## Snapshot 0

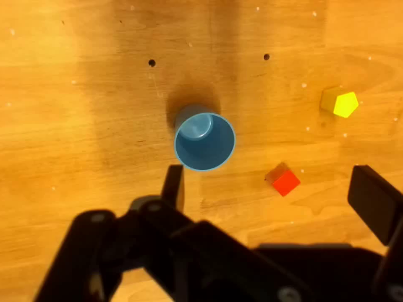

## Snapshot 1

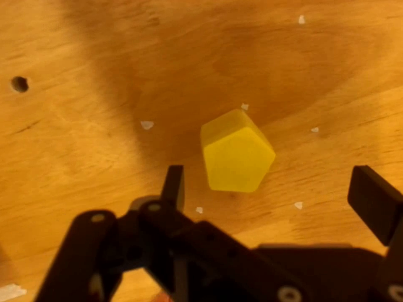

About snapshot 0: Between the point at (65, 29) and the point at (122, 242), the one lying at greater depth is the point at (65, 29).
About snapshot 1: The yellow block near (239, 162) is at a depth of 17 cm.
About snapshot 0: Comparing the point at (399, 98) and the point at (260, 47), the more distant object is the point at (399, 98).
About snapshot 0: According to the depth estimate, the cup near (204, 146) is 46 cm from the camera.
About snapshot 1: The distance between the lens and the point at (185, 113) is 19 cm.
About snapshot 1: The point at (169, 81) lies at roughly 19 cm from the camera.
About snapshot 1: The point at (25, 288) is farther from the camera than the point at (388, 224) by 11 cm.
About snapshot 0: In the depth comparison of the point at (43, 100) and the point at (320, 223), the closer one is the point at (43, 100).
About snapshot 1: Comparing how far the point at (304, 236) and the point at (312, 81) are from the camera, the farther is the point at (304, 236).
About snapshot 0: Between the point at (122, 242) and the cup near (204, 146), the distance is 36 cm.
